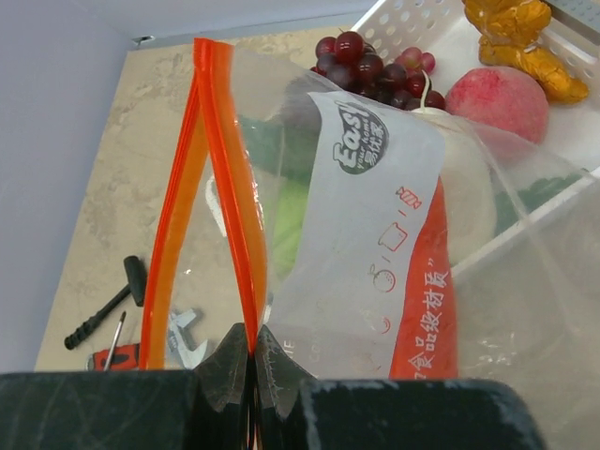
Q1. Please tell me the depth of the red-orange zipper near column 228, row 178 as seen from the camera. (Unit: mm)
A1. About 118 mm.

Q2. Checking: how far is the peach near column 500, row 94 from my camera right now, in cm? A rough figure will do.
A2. Roughly 27 cm.

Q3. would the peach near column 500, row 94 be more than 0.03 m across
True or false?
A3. true

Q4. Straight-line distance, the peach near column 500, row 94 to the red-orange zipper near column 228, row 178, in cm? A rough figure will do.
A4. About 24 cm, straight-line.

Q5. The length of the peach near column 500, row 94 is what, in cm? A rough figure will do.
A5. I'd guess 6 cm.

